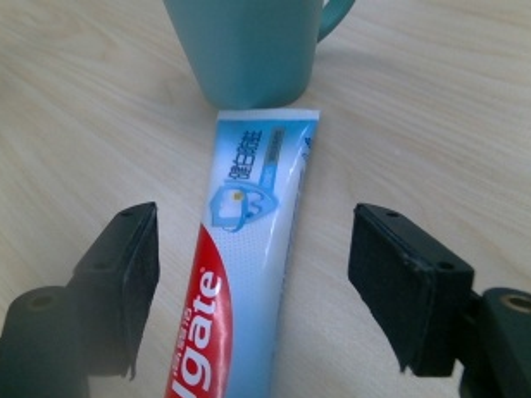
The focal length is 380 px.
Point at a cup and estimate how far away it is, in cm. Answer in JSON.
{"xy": [249, 45], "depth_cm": 17.9}
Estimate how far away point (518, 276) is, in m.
0.156
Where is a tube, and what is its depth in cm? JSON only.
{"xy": [242, 278], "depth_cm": 14.8}
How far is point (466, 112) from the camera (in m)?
0.202
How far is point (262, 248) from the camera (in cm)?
15.6
